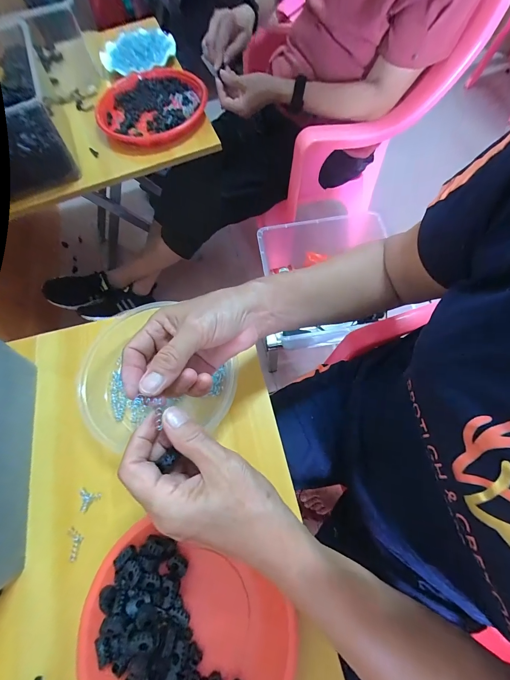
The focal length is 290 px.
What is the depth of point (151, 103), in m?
0.651
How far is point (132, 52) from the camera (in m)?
0.731
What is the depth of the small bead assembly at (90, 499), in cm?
32.6
